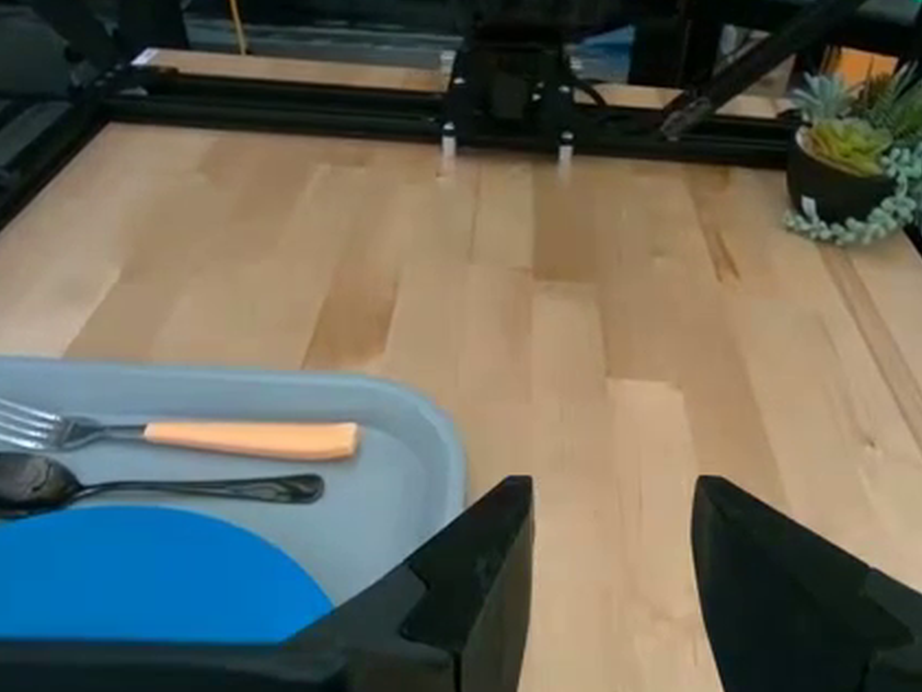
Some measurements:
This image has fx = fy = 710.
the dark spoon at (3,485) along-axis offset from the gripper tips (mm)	206
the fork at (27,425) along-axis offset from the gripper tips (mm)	256
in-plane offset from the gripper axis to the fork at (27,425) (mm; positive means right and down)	(-295, 96)
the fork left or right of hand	left
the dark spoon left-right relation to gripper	left
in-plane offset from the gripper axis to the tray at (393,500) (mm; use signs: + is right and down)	(-92, 128)
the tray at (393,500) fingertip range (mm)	282
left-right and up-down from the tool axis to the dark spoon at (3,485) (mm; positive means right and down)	(-275, 106)
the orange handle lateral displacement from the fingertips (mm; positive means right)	-157
